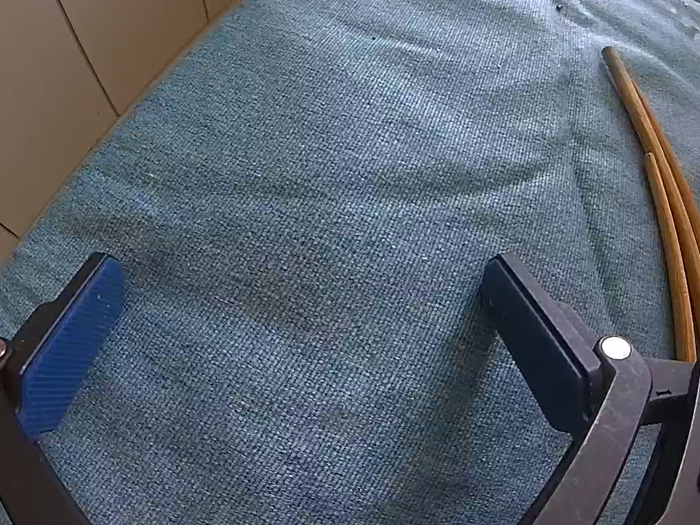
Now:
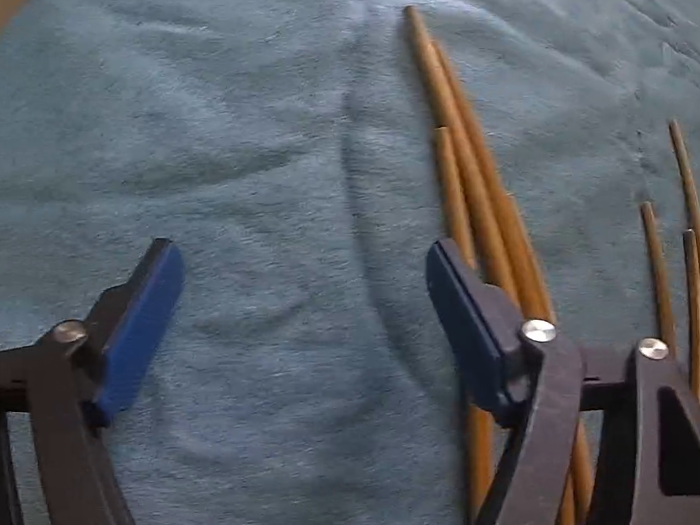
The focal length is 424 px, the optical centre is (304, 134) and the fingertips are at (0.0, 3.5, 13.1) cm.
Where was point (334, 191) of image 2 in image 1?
[573, 206]
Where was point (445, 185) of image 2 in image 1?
[657, 205]
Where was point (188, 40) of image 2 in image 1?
[425, 59]
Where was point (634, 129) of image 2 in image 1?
out of view
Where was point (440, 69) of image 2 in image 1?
[640, 103]
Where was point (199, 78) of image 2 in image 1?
[443, 94]
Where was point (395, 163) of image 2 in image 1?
[618, 183]
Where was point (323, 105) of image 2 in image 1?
[554, 129]
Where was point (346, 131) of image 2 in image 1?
[576, 153]
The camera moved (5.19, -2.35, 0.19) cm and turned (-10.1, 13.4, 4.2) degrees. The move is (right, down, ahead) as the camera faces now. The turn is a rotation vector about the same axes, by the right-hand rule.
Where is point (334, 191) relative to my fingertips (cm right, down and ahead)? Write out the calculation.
In image 1: (573, 206)
Lens distortion: too large to triangulate
Depth by eye ≈ 14.1 cm
Right of the camera = (x - centre x) × depth / focal length = (334 - 304) × 14.1 / 424 = 1.0 cm
Down from the camera = (y - centre y) × depth / focal length = (191 - 134) × 14.1 / 424 = 1.9 cm
Offset = (right, down, depth) - fingertips = (1.0, 1.9, 14.1) - (0.0, 3.5, 13.1) = (1.0, -1.6, 1.0) cm
If I closed now, would that point be between the fingertips? maybe
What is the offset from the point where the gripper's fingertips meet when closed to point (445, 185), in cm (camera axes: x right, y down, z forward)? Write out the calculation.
In image 1: (657, 205)
Lens distortion: too large to triangulate
Depth by eye ≈ 14.5 cm
Right of the camera ≈ 5.0 cm
Down from the camera ≈ 1.8 cm
Offset = (right, down, depth) - fingertips = (5.0, 1.8, 14.5) - (0.0, 3.5, 13.1) = (5.0, -1.7, 1.4) cm
If I closed now, would that point be between the fingertips? no
